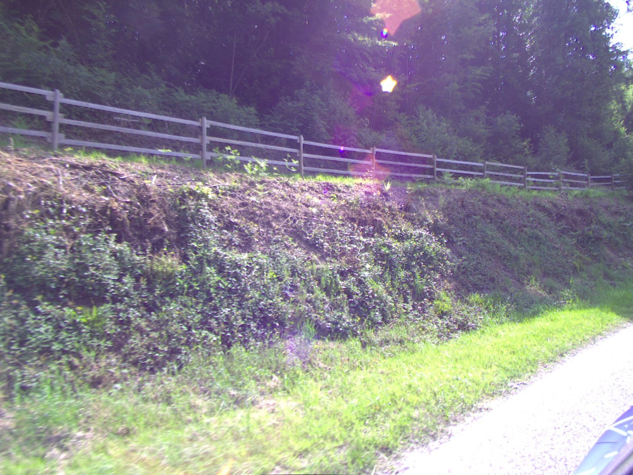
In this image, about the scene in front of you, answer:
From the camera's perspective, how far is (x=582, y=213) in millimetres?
15332

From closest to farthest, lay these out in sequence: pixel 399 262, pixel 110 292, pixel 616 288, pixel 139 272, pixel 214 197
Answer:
pixel 110 292 < pixel 139 272 < pixel 214 197 < pixel 399 262 < pixel 616 288

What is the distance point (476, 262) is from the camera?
9.81 meters

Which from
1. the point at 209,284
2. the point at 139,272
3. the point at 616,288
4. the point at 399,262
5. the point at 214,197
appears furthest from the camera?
the point at 616,288

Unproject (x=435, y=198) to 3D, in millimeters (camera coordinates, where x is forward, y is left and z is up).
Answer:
(11797, -3533, 1110)

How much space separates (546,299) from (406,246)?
3508 mm

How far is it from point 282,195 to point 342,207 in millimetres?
1588

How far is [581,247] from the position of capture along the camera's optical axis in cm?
1347

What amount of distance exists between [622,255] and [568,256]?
4146 millimetres

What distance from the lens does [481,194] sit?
43.1ft

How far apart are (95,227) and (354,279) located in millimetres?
4428

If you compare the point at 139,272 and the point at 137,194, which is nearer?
the point at 139,272

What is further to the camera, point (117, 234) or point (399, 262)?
point (399, 262)

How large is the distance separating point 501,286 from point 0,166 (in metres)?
9.71

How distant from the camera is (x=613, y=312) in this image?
7.30m

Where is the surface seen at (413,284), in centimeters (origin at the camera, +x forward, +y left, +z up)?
(853, -208, -98)

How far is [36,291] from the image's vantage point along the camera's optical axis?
4.33m

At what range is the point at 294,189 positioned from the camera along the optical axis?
8749 millimetres

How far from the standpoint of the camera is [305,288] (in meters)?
6.47

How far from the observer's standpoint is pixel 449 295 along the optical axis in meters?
8.32

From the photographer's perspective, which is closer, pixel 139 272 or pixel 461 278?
pixel 139 272

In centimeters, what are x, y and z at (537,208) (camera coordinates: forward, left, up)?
(1462, -808, 104)

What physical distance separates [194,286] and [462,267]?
6.55 metres
